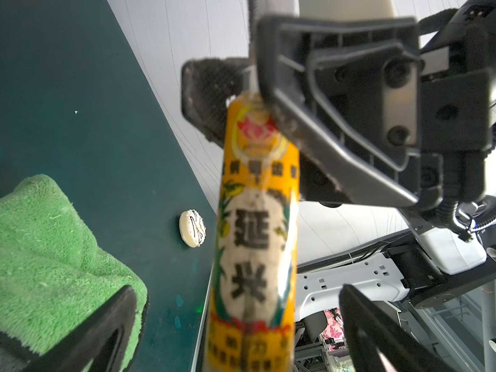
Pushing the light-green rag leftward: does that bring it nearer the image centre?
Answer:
no
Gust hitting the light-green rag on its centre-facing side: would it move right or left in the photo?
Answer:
left
